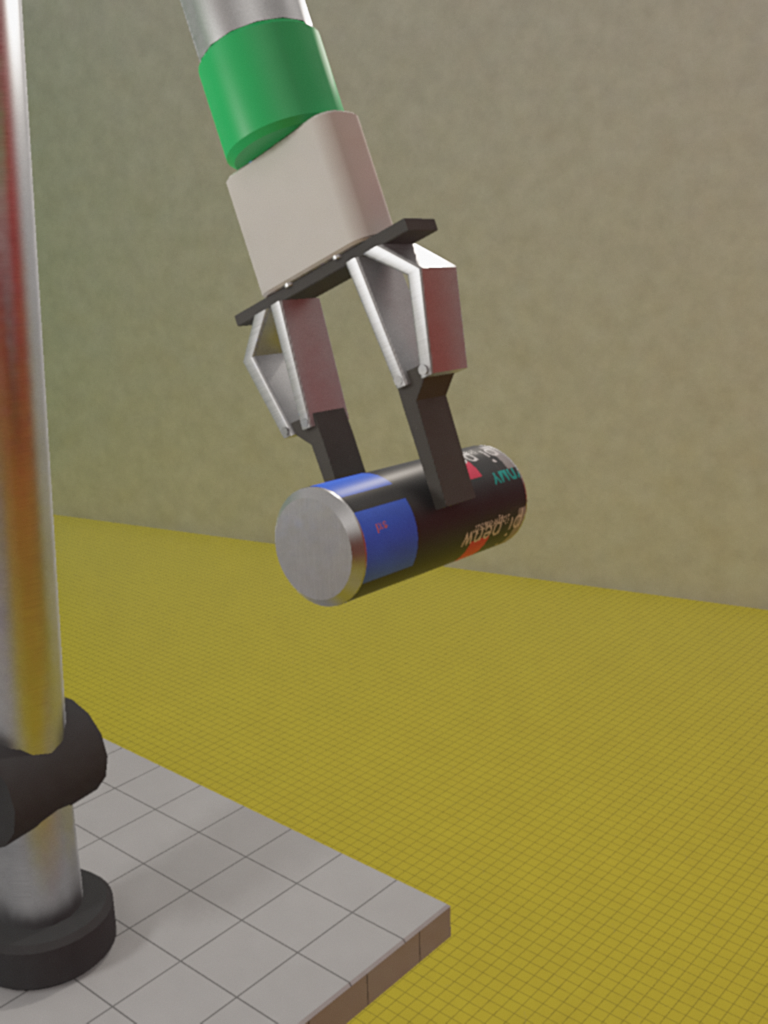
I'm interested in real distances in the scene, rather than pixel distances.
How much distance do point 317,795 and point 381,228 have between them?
228.6 cm

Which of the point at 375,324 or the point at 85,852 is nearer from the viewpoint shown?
the point at 375,324

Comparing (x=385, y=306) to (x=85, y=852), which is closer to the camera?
(x=385, y=306)

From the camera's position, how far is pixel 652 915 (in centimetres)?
217.7

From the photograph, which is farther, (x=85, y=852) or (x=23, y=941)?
(x=85, y=852)

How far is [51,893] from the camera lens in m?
0.738

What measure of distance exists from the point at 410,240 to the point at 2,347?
0.261 metres

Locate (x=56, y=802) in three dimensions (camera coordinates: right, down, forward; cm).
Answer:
(-21.3, 18.9, 72.0)

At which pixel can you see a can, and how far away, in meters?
(392,526), 0.478 meters

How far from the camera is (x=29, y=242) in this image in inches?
24.67

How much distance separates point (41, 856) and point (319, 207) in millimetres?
470

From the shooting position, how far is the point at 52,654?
703 mm

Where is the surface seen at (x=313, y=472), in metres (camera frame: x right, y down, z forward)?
(-0.277, -0.155, 4.361)

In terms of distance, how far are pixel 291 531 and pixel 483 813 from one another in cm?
218.9

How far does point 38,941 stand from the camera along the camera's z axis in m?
0.729

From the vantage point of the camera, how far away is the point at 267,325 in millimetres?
549

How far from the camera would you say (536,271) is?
3.758 m

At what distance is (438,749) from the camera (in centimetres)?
284.1
